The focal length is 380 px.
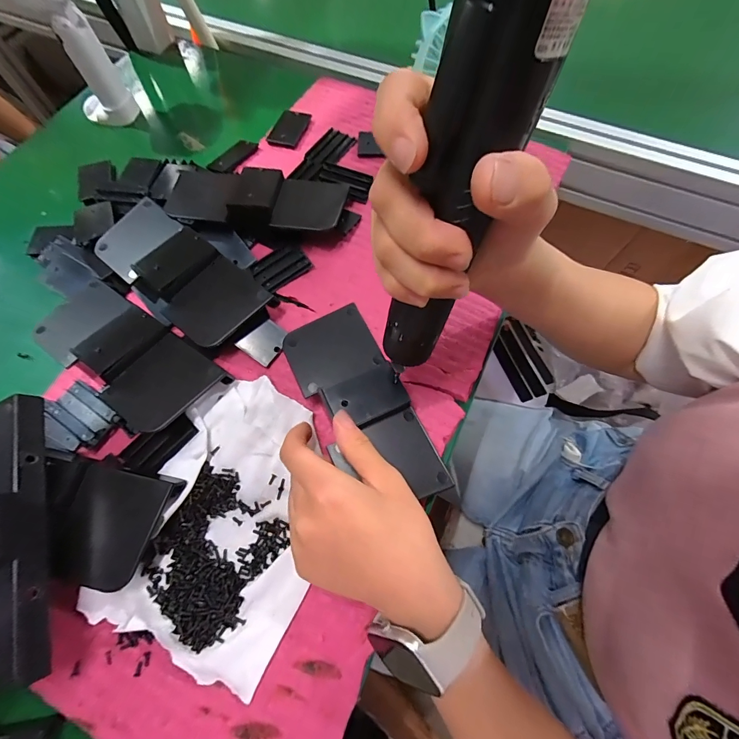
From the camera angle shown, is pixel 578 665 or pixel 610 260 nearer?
pixel 578 665

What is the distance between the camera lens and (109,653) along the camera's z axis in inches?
9.56

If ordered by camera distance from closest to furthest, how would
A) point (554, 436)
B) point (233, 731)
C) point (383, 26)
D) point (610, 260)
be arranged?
1. point (233, 731)
2. point (554, 436)
3. point (610, 260)
4. point (383, 26)

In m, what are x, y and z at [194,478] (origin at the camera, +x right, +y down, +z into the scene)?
(-0.128, 0.079, 0.273)

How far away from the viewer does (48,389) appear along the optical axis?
0.32 metres

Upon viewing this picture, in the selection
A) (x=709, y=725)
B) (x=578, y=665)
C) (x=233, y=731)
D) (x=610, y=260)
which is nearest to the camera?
(x=709, y=725)

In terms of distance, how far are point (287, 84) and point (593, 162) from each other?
394mm

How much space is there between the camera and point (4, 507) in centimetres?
22.0

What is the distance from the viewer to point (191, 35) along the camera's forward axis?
0.53 metres

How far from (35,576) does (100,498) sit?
6.6cm

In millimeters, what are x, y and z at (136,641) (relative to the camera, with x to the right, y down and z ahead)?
(-152, 177, 245)

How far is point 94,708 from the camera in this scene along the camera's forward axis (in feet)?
0.76

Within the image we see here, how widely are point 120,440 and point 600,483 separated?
439 mm

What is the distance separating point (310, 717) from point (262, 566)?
91 millimetres

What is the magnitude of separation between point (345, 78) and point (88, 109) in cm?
31.9

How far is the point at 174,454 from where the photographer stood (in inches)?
11.16

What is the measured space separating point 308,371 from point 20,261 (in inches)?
13.06

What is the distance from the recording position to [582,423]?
1.661 ft

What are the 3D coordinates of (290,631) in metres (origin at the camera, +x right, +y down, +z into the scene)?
(-0.052, 0.171, 0.244)

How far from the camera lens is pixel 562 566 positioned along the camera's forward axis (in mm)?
365

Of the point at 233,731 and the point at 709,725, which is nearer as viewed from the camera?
the point at 709,725

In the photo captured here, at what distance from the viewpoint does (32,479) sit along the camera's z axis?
0.24 m

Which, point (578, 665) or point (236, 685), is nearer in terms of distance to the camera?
point (236, 685)
